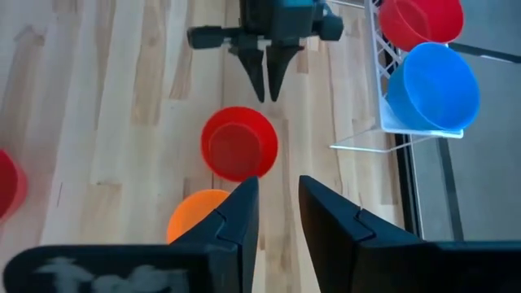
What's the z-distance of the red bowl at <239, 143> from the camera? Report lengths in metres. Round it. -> approx. 0.45 m
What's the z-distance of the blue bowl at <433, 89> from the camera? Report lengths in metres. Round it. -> approx. 0.38 m
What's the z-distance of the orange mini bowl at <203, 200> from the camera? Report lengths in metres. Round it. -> approx. 0.39 m
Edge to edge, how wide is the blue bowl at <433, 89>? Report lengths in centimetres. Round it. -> approx. 12 cm
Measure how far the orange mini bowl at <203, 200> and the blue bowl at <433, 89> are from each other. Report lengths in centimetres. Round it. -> approx. 37 cm
